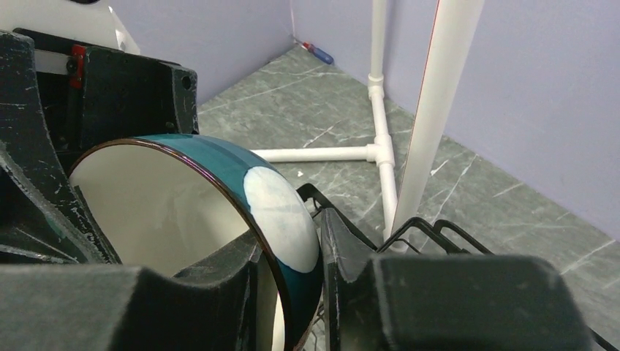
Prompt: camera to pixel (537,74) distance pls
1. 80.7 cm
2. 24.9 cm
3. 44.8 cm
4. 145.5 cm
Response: 3.

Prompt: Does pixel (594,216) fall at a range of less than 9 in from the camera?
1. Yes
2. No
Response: 2.

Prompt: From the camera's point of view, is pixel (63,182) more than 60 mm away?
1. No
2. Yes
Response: 2.

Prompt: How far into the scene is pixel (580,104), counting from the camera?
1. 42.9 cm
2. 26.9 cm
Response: 1.

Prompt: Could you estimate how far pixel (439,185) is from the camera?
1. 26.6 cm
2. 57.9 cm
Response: 2.

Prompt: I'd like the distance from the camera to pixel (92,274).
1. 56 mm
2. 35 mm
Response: 2.

